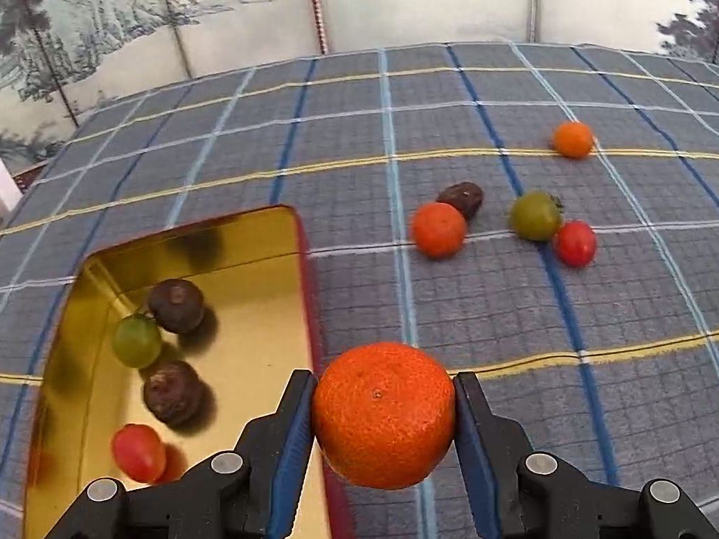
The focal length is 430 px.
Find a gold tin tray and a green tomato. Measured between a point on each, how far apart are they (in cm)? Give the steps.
Gold tin tray: at (246, 260), depth ≈ 30.2 cm
Green tomato: at (535, 216), depth ≈ 27.8 cm
Gap in the image plane ≈ 20.7 cm
Depth gap = 30.2 − 27.8 = 2.4 cm
Straight-line distance = √(gap in the image plane² + depth gap²) = √(20.7² + 2.4²) = 20.8 cm
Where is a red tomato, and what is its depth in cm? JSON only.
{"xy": [138, 450], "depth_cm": 18.8}
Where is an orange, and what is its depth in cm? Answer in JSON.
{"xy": [385, 403], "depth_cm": 9.6}
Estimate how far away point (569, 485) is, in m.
0.066
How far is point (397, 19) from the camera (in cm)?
83.9
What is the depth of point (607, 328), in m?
0.241
